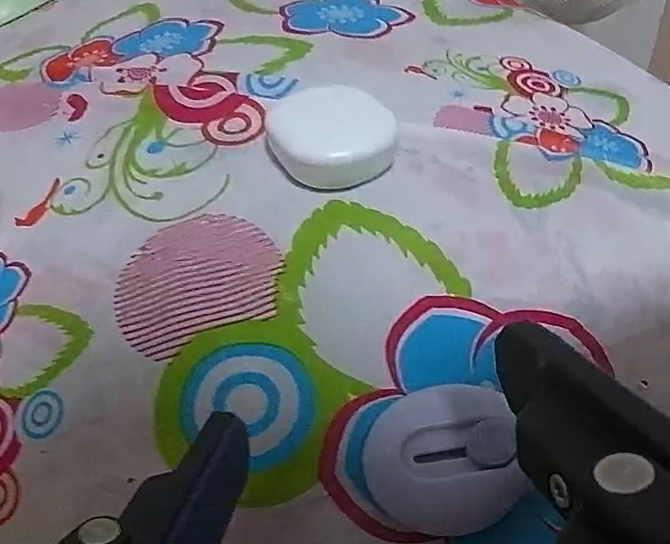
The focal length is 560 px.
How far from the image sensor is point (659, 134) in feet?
0.735

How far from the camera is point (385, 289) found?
0.169 meters

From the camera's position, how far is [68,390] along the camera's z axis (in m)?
0.150

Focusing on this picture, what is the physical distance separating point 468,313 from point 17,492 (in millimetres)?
140

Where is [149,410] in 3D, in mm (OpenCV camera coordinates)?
(-51, 38, 144)

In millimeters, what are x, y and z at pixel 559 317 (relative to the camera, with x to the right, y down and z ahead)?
(67, 14, 157)

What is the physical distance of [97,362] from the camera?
156 millimetres

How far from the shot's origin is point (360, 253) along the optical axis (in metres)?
0.180

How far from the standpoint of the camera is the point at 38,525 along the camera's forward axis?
12.1cm

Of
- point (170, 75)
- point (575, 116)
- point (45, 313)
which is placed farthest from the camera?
point (170, 75)

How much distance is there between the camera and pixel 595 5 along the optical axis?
0.616 meters

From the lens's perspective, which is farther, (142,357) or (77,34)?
(77,34)

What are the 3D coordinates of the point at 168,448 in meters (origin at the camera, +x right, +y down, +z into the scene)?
(-0.044, 0.045, 0.137)

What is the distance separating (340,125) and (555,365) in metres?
0.145

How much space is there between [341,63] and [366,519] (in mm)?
224

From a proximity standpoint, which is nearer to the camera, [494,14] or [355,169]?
[355,169]

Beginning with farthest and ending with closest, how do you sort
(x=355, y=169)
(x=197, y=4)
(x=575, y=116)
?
(x=197, y=4), (x=575, y=116), (x=355, y=169)

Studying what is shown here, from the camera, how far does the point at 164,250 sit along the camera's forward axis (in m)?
0.186

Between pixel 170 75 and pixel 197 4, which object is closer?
pixel 170 75

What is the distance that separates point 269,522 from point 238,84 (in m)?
0.205

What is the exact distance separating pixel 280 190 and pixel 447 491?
12.8 centimetres

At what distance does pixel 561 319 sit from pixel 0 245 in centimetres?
20.6

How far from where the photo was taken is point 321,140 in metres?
0.198
